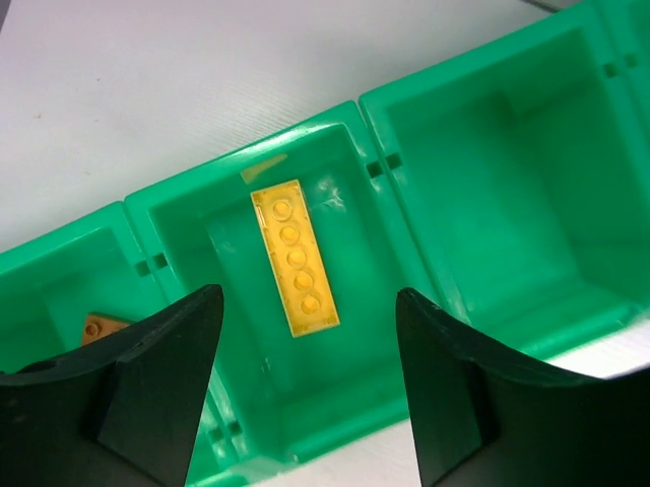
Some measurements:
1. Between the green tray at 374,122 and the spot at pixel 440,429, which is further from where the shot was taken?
The green tray at 374,122 is deeper.
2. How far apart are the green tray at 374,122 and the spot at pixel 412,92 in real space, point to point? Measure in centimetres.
It's about 2.2 cm.
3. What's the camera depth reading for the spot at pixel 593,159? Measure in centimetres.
Depth: 20.8 cm.
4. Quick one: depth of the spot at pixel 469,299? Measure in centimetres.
26.5 cm from the camera.
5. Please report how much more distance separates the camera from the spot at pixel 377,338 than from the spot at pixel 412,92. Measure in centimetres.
Something like 8.4 cm.
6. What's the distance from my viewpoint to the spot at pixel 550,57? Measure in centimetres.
Looks like 19.7 cm.
